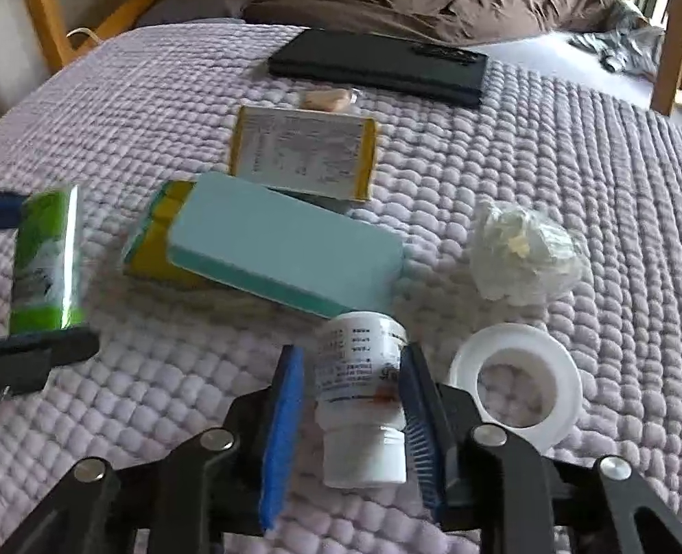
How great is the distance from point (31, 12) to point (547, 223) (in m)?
1.195

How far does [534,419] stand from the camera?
141 millimetres

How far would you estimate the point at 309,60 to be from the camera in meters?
0.281

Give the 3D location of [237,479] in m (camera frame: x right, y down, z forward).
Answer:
(-0.020, 0.039, 0.074)

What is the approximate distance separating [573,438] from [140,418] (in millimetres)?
166

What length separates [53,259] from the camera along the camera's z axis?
0.128 meters

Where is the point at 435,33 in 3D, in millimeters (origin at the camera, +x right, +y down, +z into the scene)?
(306, -793, 1199)

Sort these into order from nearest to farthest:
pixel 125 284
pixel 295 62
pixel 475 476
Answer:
pixel 475 476, pixel 125 284, pixel 295 62

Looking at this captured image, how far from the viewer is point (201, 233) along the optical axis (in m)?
0.151

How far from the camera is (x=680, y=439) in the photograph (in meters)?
0.127

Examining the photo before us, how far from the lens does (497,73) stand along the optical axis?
0.960 feet

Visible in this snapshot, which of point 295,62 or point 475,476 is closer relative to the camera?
point 475,476

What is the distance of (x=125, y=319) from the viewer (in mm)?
172

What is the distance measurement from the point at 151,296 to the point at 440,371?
12.8cm

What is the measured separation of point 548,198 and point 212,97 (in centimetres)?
23.5

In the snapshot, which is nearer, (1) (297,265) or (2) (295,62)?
(1) (297,265)

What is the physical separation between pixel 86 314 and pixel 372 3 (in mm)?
1484

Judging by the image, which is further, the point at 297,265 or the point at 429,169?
the point at 429,169

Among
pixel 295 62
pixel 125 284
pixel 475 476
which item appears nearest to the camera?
pixel 475 476

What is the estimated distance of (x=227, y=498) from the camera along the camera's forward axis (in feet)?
0.227

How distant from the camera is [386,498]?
0.129 meters

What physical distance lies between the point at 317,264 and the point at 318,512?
0.089 meters

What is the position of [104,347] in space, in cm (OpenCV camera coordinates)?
(-10.4, 3.2, 16.4)
